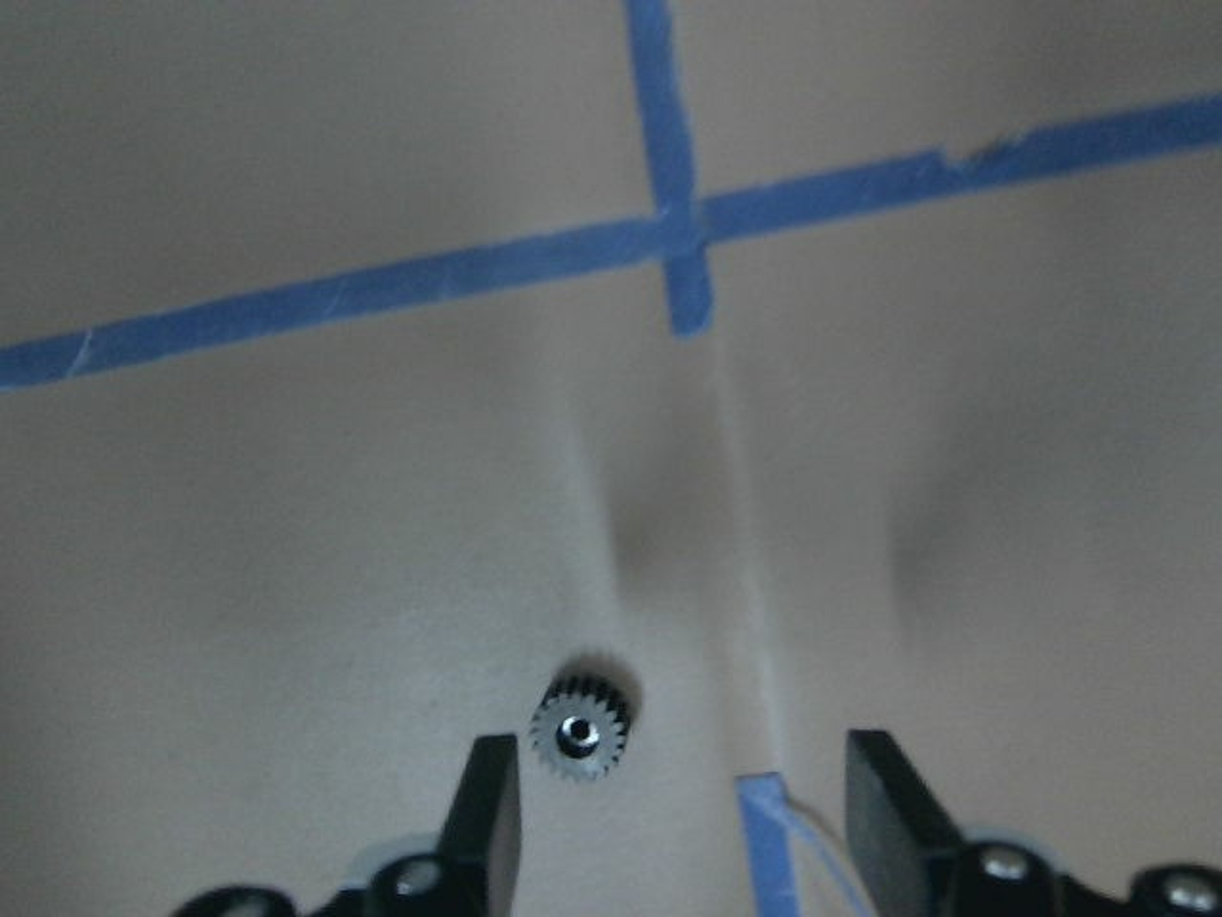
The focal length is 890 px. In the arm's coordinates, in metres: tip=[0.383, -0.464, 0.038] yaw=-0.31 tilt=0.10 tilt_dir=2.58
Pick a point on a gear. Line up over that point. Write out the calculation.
Gear: at (579, 732)
Going straight down, the gripper lands at: (685, 688)
Error right in the picture: about -0.026 m
Error up in the picture: about -0.010 m
Picture right, in the arm's axes = (cos(yaw), sin(yaw)) = (cos(-0.31), sin(-0.31)) = (0.952, -0.305)
Picture up, in the arm's axes = (-sin(yaw), cos(yaw)) = (0.305, 0.952)
Move = error right * picture right + error up * picture up = -0.026 * (0.952, -0.305) + (-0.010) * (0.305, 0.952) = (-0.028, -0.002) m
New position = tip + move = (0.383, -0.464) + (-0.028, -0.002) = (0.355, -0.466) m
Distance to move = sqrt((-0.028)^2 + (-0.002)^2) = 0.028 m
Lined up before moving (within 0.02 m)? 0.028 >= 0.02, so no
